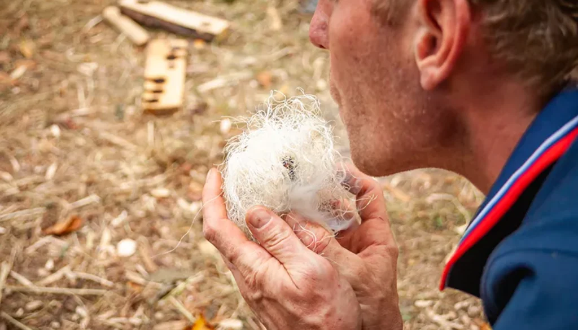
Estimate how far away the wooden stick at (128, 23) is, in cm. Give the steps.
Edges: (104, 8), (147, 42)
Physical span: about 7.0 cm
Apparent span = sqrt((147 - 104)^2 + (42 - 8)^2) = 55 px
Focal length: about 1210 px
Depth = focal length * physical span / apparent span = 1210 * 7.0 / 55 = 154.0 cm
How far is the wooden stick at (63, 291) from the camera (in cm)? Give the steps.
Edges: (7, 289), (108, 291)
Physical span: about 8.7 cm
Apparent span = sqrt((108 - 7)^2 + (291 - 289)^2) = 101 px
Depth = focal length * physical span / apparent span = 1210 * 8.7 / 101 = 104.2 cm
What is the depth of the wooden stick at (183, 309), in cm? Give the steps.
Edges: (169, 295), (194, 321)
Physical span: about 3.1 cm
Apparent span = sqrt((194 - 169)^2 + (321 - 295)^2) = 36 px
Depth = focal length * physical span / apparent span = 1210 * 3.1 / 36 = 104.2 cm
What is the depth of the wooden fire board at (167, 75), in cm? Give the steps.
Edges: (167, 38), (161, 112)
Physical span: about 8.6 cm
Apparent span = sqrt((167 - 161)^2 + (112 - 38)^2) = 74 px
Depth = focal length * physical span / apparent span = 1210 * 8.6 / 74 = 140.6 cm
